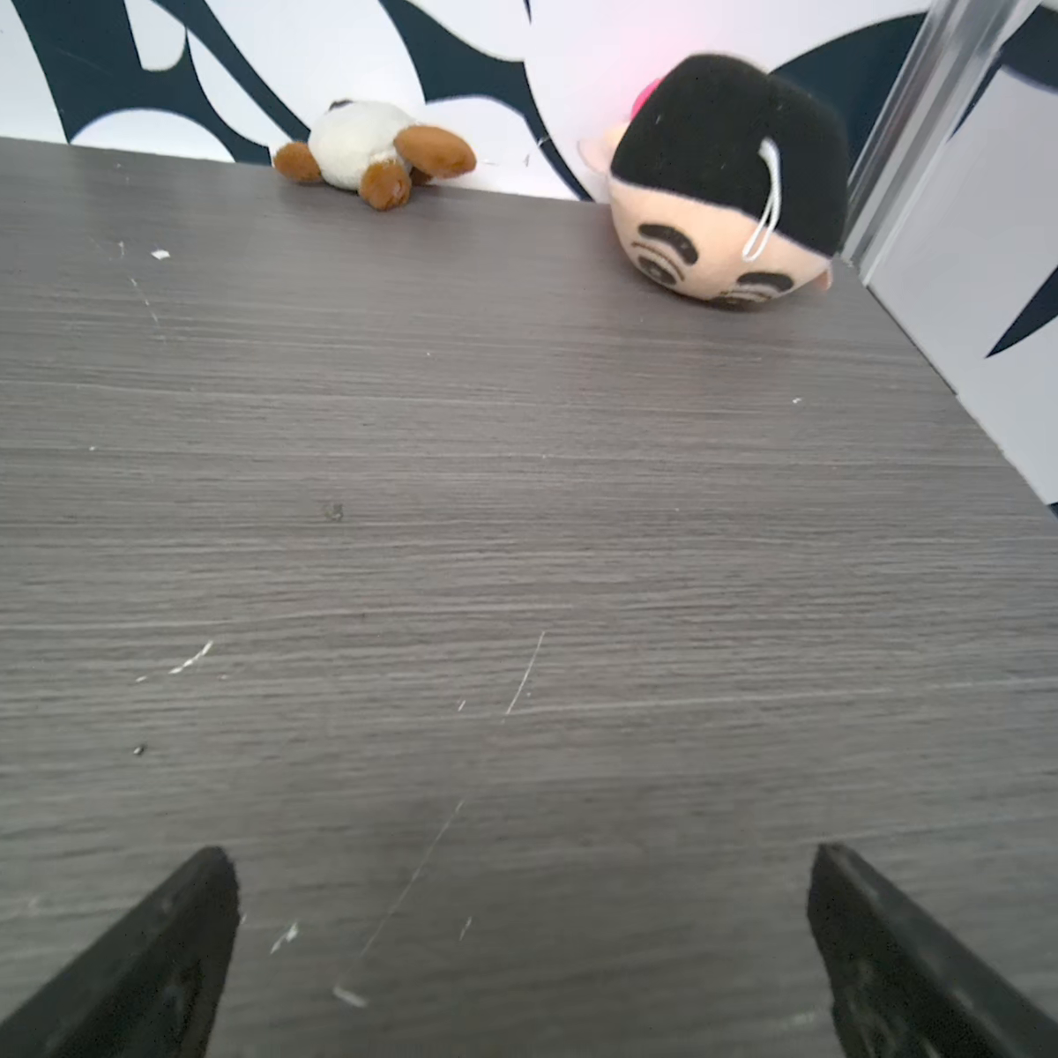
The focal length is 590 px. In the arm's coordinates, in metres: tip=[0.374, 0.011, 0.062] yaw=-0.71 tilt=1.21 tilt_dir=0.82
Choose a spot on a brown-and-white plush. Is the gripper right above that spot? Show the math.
Brown-and-white plush: pixel (373, 151)
Going straight down, the gripper lands at: (496, 944)
Gap right in the image ≈ -0.078 m
Gap up in the image ≈ 0.341 m
Image right, in the arm's axes = (cos(yaw), sin(yaw)) = (cos(-0.71), sin(-0.71)) = (0.758, -0.652)
Image up, in the arm's axes = (-sin(yaw), cos(yaw)) = (0.652, 0.758)
Move = gap right · image right + gap up · image up = -0.078 · (0.758, -0.652) + 0.341 · (0.652, 0.758) = (0.163, 0.309) m
Target = tip + move = (0.374, 0.011) + (0.163, 0.309) = (0.537, 0.320) m
Length of the move = √(0.163² + 0.309²) = 0.349 m
Lined up (within 0.02 m)? 0.349 ≥ 0.02, so no
